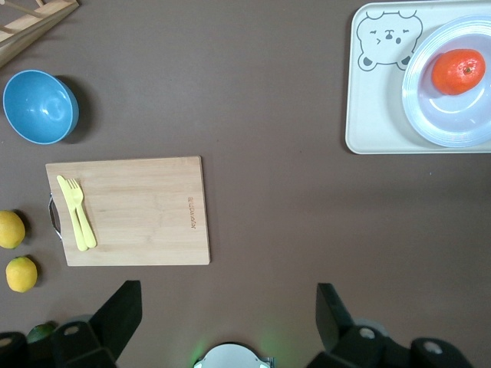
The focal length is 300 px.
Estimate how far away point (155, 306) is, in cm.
70.0
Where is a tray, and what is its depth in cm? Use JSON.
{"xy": [379, 129], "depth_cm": 57.3}
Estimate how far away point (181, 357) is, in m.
0.732
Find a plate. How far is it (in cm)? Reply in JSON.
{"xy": [449, 120], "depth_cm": 56.3}
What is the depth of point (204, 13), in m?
0.543
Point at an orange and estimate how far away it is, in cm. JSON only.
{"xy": [459, 69], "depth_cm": 49.5}
